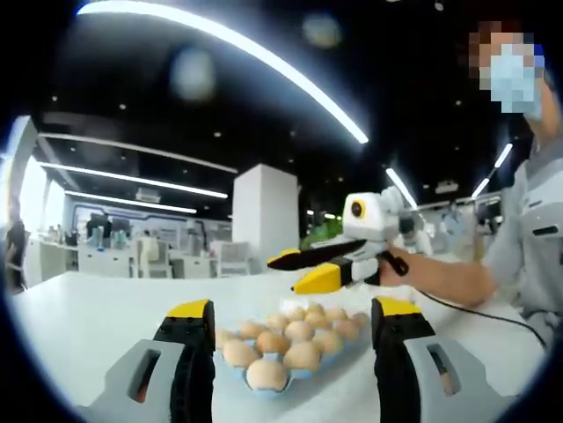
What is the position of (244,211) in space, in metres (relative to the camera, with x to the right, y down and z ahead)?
(-0.950, -0.059, 3.961)

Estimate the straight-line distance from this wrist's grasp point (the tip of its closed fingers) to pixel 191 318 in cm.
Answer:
7.0

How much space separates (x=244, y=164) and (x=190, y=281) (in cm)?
355.2

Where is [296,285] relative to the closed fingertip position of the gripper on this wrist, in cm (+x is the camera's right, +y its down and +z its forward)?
(1.0, 2.2, 5.5)

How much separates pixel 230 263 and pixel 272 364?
8.784ft

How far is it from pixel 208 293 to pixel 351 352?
0.539 metres

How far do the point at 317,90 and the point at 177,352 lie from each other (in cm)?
228.8

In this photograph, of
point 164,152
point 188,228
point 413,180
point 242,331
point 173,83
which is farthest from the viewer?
point 188,228

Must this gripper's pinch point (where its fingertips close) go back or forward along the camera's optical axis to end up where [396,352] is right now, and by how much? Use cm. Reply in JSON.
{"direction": "back", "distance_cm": 7.0}

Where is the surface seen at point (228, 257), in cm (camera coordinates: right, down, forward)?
(-90.0, 64.7, 261.9)

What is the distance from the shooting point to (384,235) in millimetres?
224

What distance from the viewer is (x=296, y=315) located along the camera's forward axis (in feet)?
0.949

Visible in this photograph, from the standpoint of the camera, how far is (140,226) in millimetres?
4748

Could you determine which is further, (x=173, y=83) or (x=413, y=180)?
(x=413, y=180)

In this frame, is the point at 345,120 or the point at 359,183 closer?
the point at 345,120

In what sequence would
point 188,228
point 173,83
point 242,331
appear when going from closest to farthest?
point 242,331 < point 173,83 < point 188,228

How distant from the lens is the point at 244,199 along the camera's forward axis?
13.271 ft

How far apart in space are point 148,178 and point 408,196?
7.841m

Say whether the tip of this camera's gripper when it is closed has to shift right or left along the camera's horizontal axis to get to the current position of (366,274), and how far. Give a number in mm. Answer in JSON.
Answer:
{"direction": "right", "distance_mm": 93}

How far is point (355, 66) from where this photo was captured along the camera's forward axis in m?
1.713

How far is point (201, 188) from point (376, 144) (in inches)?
182.77

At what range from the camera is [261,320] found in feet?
1.236

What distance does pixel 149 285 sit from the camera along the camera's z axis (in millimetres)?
564

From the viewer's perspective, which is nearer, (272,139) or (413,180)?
(272,139)

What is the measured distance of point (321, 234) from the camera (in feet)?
2.840

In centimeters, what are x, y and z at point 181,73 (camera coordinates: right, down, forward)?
(-138.0, -179.5, 159.9)

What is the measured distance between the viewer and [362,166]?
4.158 meters
